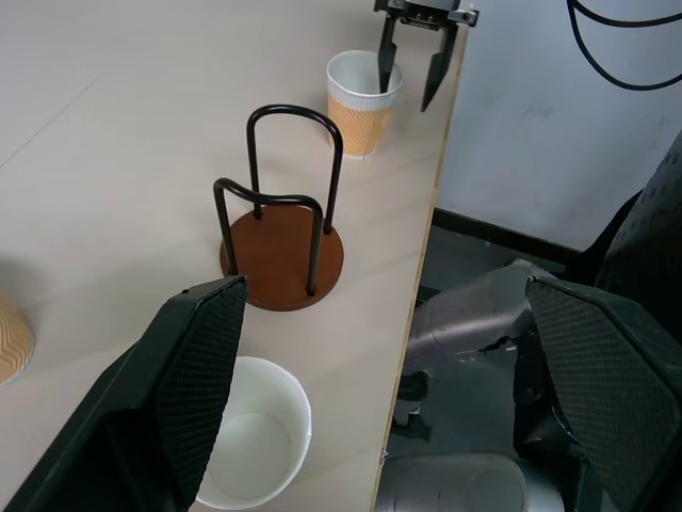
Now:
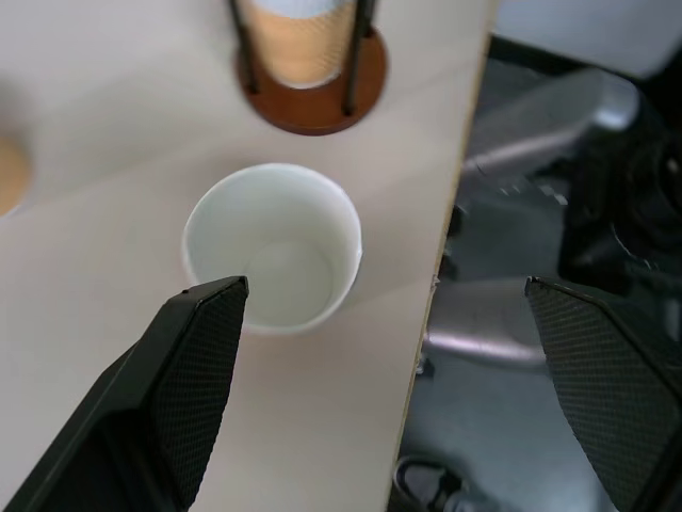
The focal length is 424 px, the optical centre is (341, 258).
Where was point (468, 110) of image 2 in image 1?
[414, 298]
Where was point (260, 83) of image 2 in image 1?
[238, 270]
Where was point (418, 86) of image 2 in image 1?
[372, 277]
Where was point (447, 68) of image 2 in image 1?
[396, 263]
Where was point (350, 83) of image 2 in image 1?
[313, 274]
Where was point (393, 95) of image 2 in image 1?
[351, 283]
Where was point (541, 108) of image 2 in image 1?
[485, 292]
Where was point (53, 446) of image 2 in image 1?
on the gripper
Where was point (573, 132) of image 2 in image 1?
[513, 314]
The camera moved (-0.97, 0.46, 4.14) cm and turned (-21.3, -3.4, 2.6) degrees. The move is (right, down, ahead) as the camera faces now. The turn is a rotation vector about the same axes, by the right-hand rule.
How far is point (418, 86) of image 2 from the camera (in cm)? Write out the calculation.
Same point in image 1: (372, 277)
Lens distortion: small
With the camera's turn undone = (372, 277) rotated by (21.3, 3.4, -2.6) degrees = (397, 112)
Shift in y = 112 - 86 = 26 px
Pixels from centre = 112 - 258 = -146 px
Depth = (focal length × move down - pixels from centre × move ahead) / shift = (424 × 0.46 - (-146) × 4.14) / 26 = (195.04 - (-604.44)) / 26 = 799.48 / 26 = 30.7 cm
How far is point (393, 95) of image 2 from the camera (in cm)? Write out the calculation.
Same point in image 1: (351, 283)
Lens distortion: small
With the camera's turn undone = (351, 283) rotated by (21.3, 3.4, -2.6) degrees = (375, 120)
Shift in y = 120 - 95 = 25 px
Pixels from centre = 120 - 258 = -138 px
Depth = (focal length × move down - pixels from centre × move ahead) / shift = (424 × 0.46 - (-138) × 4.14) / 25 = (195.04 - (-571.32)) / 25 = 766.36 / 25 = 30.7 cm
